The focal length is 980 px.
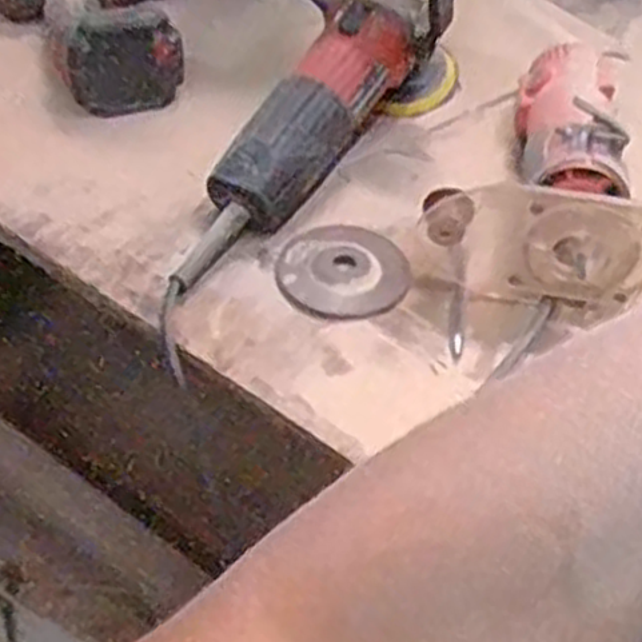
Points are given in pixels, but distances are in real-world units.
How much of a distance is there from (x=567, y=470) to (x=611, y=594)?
33 mm

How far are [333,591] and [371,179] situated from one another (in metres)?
0.520

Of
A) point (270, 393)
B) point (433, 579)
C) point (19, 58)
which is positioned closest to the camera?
point (433, 579)

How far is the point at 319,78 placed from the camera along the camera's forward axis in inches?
27.18

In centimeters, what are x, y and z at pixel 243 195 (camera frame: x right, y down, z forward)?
(-5.1, -8.2, 63.8)

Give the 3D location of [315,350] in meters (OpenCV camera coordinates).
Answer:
(-0.003, 0.018, 0.608)

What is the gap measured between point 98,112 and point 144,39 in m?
0.067

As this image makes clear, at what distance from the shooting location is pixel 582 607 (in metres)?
0.240

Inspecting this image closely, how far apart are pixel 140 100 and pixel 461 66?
26.8 centimetres

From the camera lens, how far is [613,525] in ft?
0.790

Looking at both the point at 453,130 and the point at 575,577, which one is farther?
the point at 453,130

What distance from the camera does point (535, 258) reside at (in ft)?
2.022

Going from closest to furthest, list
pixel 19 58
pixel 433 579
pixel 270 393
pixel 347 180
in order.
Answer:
pixel 433 579
pixel 270 393
pixel 347 180
pixel 19 58

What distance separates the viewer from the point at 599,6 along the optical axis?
92.1 centimetres

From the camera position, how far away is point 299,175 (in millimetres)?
664

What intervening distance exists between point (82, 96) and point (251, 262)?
214 millimetres

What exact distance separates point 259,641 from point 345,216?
48.6cm

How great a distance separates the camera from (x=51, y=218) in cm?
68.4

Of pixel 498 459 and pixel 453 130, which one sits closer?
pixel 498 459

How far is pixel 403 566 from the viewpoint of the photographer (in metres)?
0.231

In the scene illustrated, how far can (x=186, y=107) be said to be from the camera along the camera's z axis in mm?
763

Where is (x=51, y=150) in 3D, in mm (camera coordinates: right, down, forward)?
(-203, -129, 736)

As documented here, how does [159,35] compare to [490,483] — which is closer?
[490,483]
